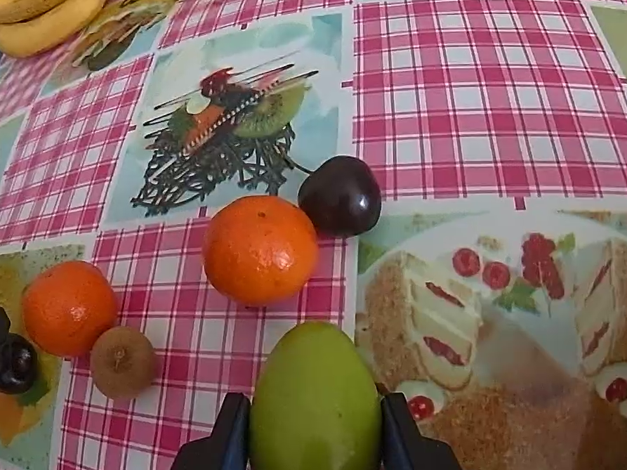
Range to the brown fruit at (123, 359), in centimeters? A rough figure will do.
I'd say 13 cm.
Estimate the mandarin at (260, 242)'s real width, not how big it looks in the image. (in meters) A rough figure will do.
Close to 0.03 m.
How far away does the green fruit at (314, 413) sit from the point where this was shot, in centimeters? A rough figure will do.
It's about 10 cm away.
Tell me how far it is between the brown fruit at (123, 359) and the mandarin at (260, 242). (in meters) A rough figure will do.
Close to 0.06 m.
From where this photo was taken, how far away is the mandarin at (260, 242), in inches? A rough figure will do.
Roughly 5 in from the viewpoint.
